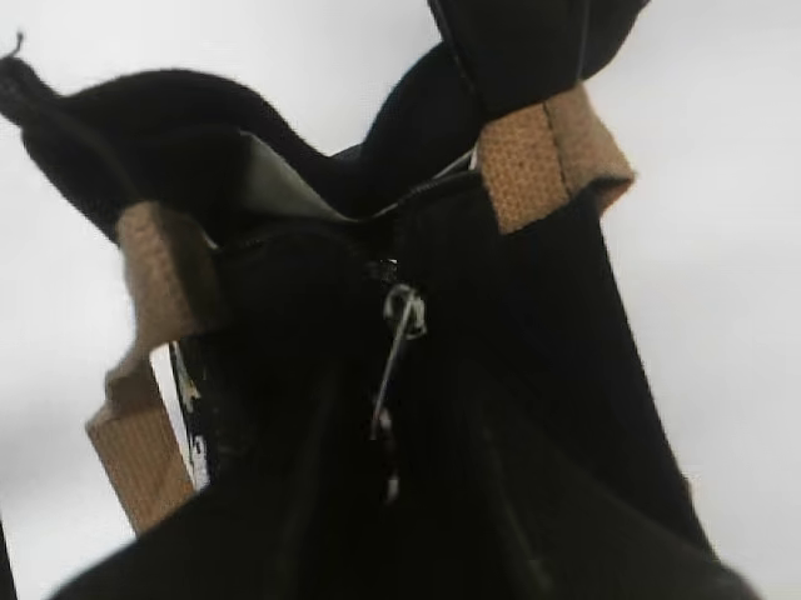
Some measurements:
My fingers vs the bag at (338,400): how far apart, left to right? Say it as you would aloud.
one centimetre left
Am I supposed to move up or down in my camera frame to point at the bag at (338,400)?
up
